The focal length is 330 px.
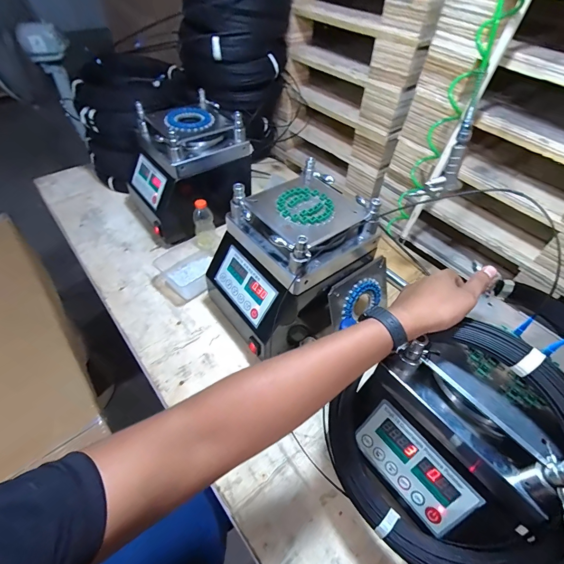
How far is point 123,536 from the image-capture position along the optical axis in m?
0.234

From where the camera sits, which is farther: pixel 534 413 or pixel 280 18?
pixel 280 18

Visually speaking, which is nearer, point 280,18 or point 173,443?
point 173,443

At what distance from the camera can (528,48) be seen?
2.101 ft

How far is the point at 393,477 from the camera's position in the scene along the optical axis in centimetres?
44.7

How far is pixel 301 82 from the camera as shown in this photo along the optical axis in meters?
1.200

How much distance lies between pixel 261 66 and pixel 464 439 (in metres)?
1.097

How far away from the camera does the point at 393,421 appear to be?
1.474 ft

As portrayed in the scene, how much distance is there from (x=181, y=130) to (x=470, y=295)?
28.46 inches

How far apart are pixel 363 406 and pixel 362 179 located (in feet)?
2.802

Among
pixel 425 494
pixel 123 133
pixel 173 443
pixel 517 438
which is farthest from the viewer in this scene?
pixel 123 133

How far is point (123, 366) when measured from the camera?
1324 mm

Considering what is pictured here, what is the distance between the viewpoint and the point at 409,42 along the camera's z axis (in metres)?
0.818

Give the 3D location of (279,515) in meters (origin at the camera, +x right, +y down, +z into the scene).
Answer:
(-0.003, 0.369, 0.514)

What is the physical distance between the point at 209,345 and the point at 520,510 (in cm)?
56.6

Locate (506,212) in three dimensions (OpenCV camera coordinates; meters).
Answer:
(0.600, -0.185, 0.873)

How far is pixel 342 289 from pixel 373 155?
24.26 inches

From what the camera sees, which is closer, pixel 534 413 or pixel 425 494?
pixel 534 413

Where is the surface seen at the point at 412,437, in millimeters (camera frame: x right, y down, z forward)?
(175, 208, 436)

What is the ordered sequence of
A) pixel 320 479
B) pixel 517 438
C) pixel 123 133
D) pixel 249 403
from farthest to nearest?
1. pixel 123 133
2. pixel 320 479
3. pixel 517 438
4. pixel 249 403

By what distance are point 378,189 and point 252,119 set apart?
46.3 cm

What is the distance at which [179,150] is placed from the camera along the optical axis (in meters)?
0.761

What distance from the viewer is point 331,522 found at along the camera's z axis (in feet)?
1.681
